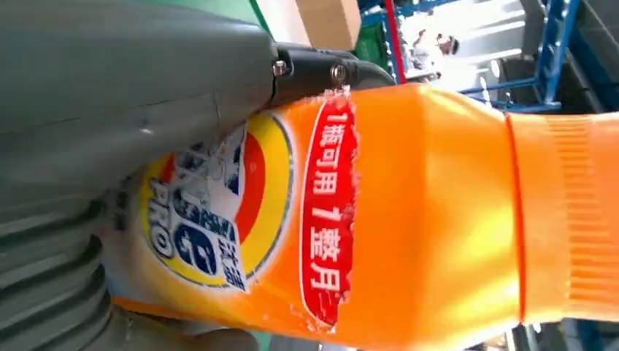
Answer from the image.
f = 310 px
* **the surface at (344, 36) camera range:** 88.6 cm
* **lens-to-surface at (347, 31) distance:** 87.2 cm
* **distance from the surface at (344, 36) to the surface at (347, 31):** 1.9 cm
